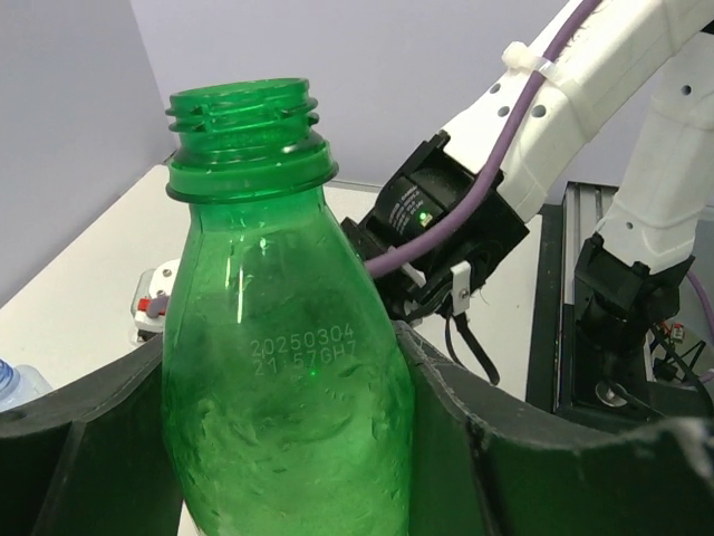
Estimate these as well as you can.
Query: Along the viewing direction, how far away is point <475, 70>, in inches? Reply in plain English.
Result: Point <475, 70> lies at roughly 28.2 inches from the camera.
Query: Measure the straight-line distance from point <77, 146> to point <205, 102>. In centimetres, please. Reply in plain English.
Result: The distance from point <77, 146> to point <205, 102> is 79.8 centimetres.
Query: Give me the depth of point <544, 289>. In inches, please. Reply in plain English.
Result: Point <544, 289> appears at a camera distance of 25.1 inches.
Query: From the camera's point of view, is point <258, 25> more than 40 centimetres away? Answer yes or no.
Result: yes
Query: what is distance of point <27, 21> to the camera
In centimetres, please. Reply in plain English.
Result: In this image, the depth of point <27, 21> is roughly 61.5 centimetres.
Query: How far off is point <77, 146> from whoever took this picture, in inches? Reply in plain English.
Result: The range from the camera to point <77, 146> is 28.9 inches.
